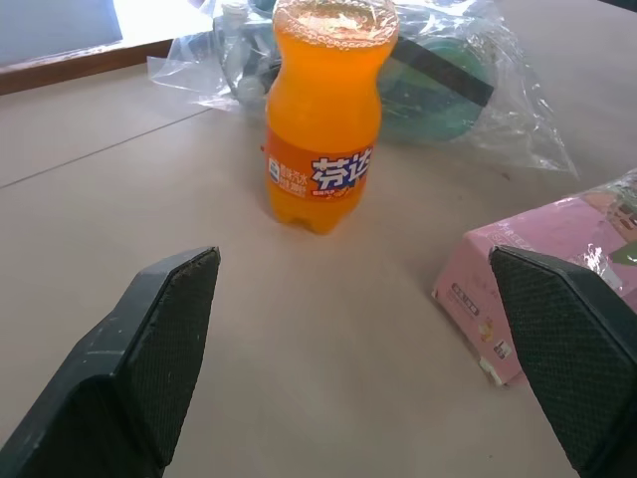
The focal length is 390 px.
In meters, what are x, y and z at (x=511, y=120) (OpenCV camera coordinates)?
(0.141, -0.088, 0.285)

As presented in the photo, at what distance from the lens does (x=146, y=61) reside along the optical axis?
31.6 centimetres

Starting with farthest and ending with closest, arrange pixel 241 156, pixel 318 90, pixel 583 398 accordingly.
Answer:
pixel 241 156, pixel 318 90, pixel 583 398

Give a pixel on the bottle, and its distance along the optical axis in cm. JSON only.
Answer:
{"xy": [324, 119], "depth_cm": 17.9}

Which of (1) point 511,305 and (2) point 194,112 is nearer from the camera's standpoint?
(1) point 511,305

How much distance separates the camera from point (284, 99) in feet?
0.61

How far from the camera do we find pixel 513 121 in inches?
11.25

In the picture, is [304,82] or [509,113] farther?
[509,113]

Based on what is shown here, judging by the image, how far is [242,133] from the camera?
271 millimetres

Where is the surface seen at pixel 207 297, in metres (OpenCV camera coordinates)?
(-0.026, 0.013, 0.092)

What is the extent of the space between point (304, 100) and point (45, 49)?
0.23m

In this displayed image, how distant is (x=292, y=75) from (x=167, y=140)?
11.9cm

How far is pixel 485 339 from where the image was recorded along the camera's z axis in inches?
7.07

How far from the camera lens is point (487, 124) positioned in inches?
11.33

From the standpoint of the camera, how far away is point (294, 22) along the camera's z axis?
0.529 ft

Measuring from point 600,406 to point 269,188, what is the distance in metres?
0.19

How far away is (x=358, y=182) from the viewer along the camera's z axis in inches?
8.43

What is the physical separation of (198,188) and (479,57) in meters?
0.20
